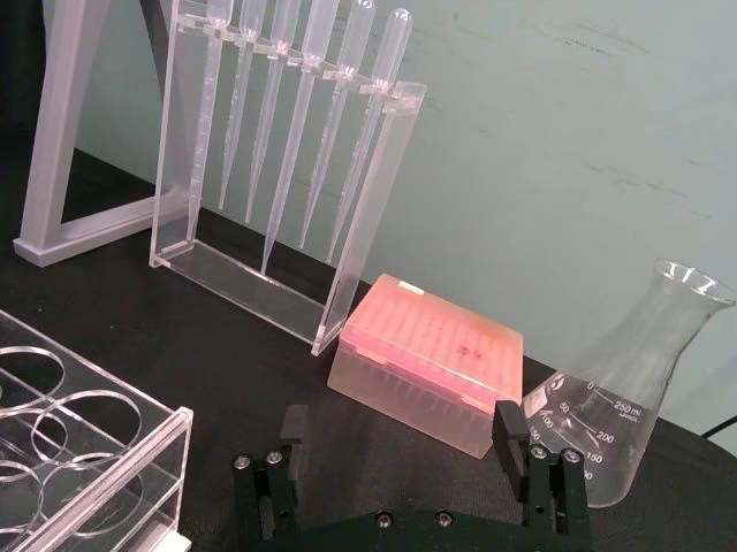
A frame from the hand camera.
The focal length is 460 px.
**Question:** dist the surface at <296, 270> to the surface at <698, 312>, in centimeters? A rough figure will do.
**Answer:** about 30 cm

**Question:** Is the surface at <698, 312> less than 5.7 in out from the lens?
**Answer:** no

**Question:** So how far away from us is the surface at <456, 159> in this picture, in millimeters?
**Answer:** about 658 mm

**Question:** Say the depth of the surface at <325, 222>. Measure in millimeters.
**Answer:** about 761 mm

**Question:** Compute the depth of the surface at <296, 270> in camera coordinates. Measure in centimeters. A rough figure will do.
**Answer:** about 42 cm

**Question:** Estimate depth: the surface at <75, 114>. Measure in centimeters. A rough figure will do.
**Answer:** about 29 cm

